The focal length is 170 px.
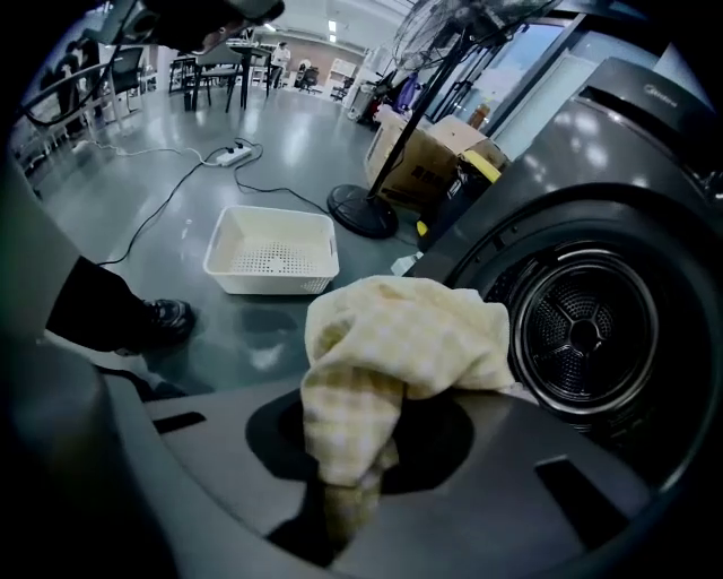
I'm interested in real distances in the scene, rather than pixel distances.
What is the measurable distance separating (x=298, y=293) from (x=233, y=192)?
60.8 centimetres

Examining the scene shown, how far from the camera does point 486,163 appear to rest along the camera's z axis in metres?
0.543

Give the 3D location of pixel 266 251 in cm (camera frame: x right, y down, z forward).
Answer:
(-36.2, -11.5, 55.7)

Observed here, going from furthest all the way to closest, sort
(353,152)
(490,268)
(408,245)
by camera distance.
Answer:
(353,152) > (408,245) > (490,268)

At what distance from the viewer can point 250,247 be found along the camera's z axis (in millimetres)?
537

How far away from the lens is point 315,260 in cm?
62.6

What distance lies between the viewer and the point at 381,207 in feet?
3.015

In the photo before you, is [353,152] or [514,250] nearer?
[514,250]

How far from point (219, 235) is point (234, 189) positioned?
43.1cm

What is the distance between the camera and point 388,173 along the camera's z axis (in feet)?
2.396

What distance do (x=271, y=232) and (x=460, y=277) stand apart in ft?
2.007

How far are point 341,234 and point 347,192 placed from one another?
290mm

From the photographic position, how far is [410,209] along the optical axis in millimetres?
1184

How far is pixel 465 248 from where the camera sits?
0.252m

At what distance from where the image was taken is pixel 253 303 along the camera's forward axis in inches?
18.63

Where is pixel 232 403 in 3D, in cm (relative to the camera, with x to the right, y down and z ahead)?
(-35.2, 31.5, 32.2)

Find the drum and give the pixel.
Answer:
(581,328)

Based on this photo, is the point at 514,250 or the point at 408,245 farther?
the point at 408,245

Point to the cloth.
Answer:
(394, 339)
